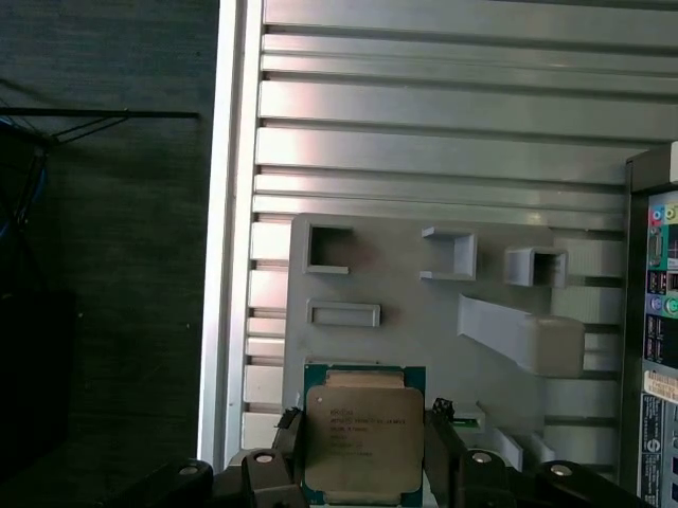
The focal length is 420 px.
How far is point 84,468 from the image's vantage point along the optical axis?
1.184 meters

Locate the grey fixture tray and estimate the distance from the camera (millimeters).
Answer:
[403, 279], 344 millimeters

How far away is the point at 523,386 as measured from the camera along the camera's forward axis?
0.346m

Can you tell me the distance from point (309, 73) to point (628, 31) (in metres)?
0.273

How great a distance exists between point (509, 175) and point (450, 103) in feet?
0.256

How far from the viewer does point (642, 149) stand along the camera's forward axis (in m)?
0.352

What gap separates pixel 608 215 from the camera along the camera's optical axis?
13.87 inches

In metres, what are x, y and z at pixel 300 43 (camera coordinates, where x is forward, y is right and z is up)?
(0.352, -0.032, 0.182)

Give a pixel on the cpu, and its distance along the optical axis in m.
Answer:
(362, 429), 0.149 m

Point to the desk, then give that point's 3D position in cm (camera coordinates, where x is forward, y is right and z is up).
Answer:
(424,127), at (35.2, 7.3, 11.1)

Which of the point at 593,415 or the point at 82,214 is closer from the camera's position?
the point at 593,415

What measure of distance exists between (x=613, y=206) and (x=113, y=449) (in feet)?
4.392

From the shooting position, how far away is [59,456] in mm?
1185

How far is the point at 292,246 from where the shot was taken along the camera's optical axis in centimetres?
34.6

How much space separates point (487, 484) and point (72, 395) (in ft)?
4.555

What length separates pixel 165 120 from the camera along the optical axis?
120.1 cm

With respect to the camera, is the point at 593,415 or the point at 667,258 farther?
the point at 593,415

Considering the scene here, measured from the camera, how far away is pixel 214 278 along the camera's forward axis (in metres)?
0.349

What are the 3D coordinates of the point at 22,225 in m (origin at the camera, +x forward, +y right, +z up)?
(1.111, -0.843, 0.091)

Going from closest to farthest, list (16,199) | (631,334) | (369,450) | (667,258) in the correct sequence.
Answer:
(369,450) < (667,258) < (631,334) < (16,199)
